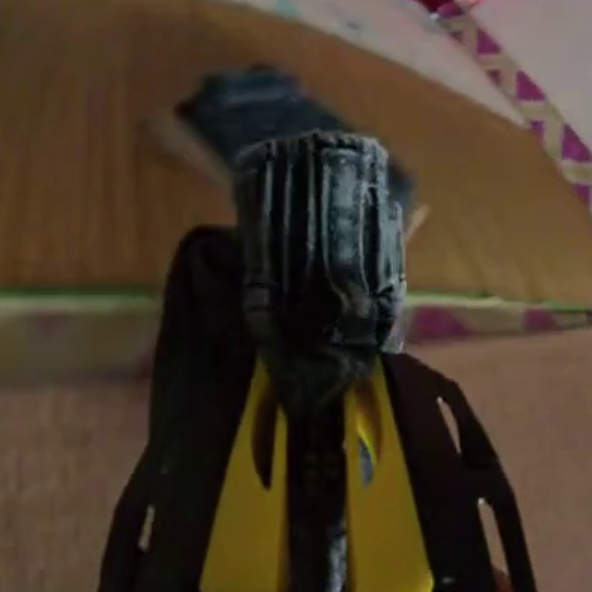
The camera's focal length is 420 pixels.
* **depth reading for the surface at x=500, y=81:** 201.6 cm.
* **less depth (the surface at x=512, y=196 vs the surface at x=121, y=151):** The surface at x=121, y=151.
* **farther from viewpoint the surface at x=254, y=62 vs the surface at x=103, y=371:** The surface at x=254, y=62.
* **shallower of the surface at x=247, y=8 and the surface at x=72, y=304:** The surface at x=72, y=304.
* **distance between the surface at x=121, y=151 and the surface at x=254, y=62:** 51.8 cm.
